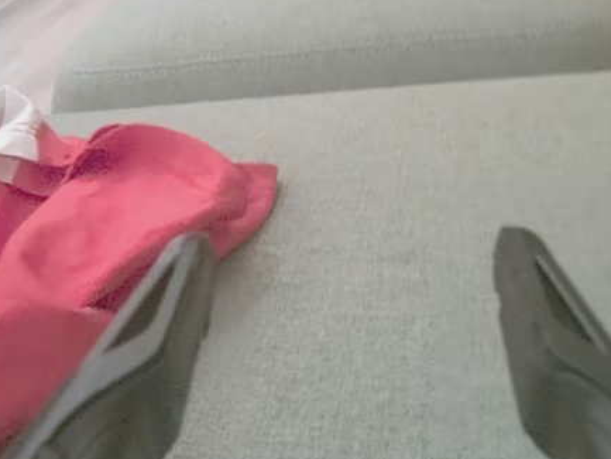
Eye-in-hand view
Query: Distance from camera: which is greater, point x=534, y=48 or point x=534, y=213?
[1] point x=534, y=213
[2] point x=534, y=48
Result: [2]
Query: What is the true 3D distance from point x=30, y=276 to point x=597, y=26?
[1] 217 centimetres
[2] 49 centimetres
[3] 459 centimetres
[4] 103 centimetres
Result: [2]
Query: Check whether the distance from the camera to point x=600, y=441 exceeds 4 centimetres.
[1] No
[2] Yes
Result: [2]
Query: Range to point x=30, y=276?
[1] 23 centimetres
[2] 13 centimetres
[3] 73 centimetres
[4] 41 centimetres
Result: [1]
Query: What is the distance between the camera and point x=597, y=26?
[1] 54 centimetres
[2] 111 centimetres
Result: [1]
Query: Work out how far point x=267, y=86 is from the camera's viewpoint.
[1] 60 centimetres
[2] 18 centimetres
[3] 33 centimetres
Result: [1]
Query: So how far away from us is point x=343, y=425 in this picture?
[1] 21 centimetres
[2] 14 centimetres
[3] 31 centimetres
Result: [1]
